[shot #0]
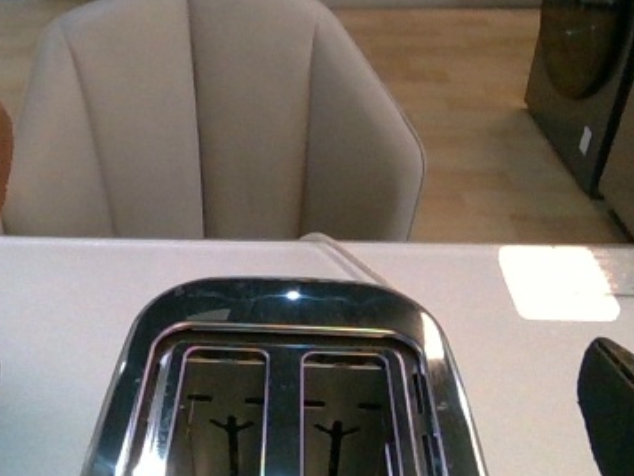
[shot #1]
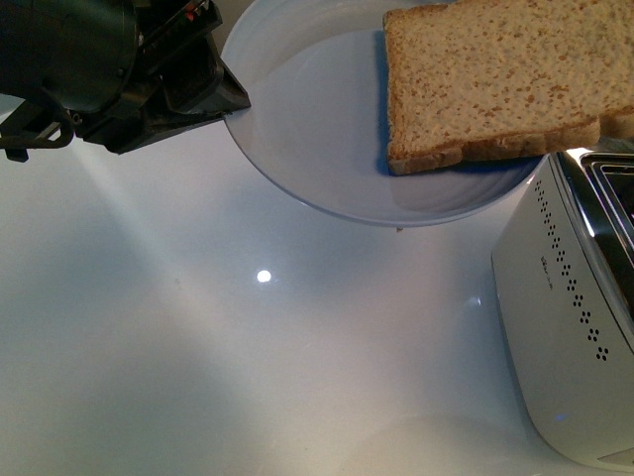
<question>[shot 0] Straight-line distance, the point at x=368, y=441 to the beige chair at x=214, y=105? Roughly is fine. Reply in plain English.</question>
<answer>The direct distance between the point at x=368, y=441 and the beige chair at x=214, y=105 works out to 24 inches.</answer>
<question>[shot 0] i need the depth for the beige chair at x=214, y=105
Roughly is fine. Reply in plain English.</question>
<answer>The photo places the beige chair at x=214, y=105 at a depth of 34 inches.</answer>
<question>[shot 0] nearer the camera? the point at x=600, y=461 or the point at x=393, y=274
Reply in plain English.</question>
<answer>Of the two, the point at x=600, y=461 and the point at x=393, y=274, the one nearest the camera is the point at x=600, y=461.</answer>
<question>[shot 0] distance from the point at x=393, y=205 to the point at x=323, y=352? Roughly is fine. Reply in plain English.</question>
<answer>Between the point at x=393, y=205 and the point at x=323, y=352, the distance is 22 inches.</answer>
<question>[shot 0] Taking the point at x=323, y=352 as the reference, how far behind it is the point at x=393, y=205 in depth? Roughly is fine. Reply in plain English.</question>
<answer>From the viewpoint, the point at x=393, y=205 is farther than the point at x=323, y=352 by approximately 22 inches.</answer>
